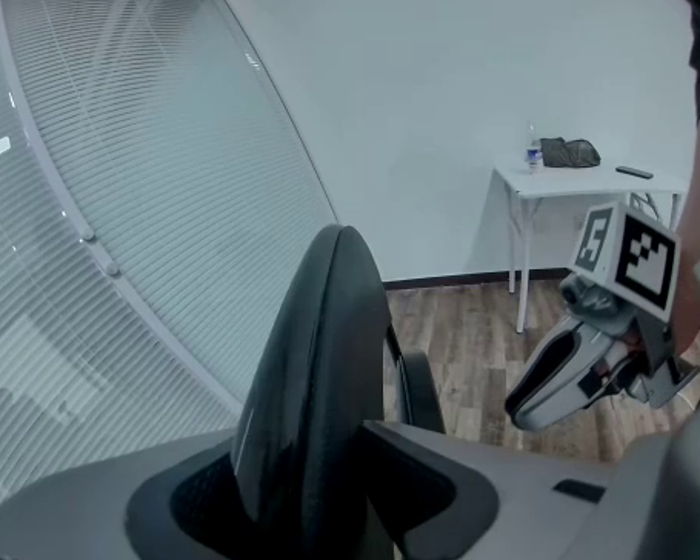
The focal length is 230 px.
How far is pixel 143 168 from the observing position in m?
0.520

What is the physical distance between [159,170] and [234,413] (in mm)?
858

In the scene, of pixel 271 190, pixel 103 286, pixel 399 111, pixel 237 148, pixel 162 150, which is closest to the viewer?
pixel 103 286

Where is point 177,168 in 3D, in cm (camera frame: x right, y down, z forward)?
(-55.1, -39.2, 62.0)

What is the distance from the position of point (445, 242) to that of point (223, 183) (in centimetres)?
131.5

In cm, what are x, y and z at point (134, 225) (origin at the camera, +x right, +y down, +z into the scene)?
(-59.3, -17.7, 49.1)

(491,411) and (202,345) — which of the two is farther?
(491,411)

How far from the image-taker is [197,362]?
1.919ft

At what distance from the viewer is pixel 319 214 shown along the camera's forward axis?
128.9 centimetres

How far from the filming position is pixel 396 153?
1.274 meters

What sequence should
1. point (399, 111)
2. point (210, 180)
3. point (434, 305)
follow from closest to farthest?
point (210, 180), point (399, 111), point (434, 305)

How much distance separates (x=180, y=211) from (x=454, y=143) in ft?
4.416

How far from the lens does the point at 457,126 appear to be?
1.127 m

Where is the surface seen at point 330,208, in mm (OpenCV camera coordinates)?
(-115, -434, 1392)

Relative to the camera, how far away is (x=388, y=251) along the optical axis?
5.336ft

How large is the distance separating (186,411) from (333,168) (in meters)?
1.431

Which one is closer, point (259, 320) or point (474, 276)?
point (259, 320)

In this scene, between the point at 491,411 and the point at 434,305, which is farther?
the point at 434,305

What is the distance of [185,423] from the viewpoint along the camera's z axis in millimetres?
515

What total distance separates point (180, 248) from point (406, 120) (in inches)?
49.41

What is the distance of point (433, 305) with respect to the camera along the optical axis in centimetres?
158.5

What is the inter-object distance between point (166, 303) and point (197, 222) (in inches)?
11.49

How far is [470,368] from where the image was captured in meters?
1.091
